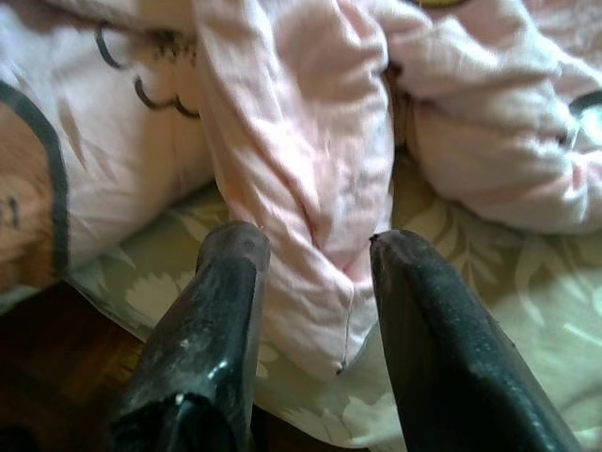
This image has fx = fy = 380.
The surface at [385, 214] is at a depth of 19.0 centimetres.
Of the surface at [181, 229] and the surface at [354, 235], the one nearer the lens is the surface at [354, 235].
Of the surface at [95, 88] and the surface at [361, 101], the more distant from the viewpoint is the surface at [95, 88].
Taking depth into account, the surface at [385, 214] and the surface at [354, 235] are 2.5 centimetres apart.
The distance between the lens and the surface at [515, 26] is 18.0 centimetres.
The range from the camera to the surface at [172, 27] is 22.1 centimetres.
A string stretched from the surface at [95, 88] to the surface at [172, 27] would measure 5.7 centimetres.
